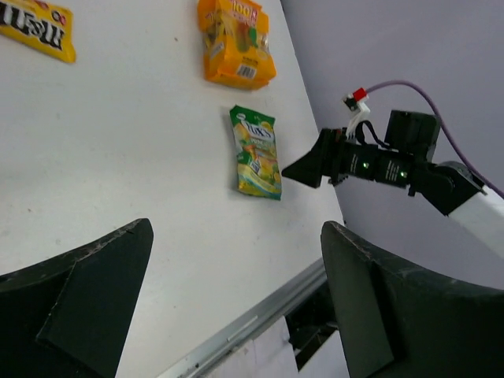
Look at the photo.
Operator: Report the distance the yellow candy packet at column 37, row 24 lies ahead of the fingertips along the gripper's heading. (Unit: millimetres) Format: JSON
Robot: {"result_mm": 284}
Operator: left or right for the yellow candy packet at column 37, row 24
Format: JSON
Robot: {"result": "left"}
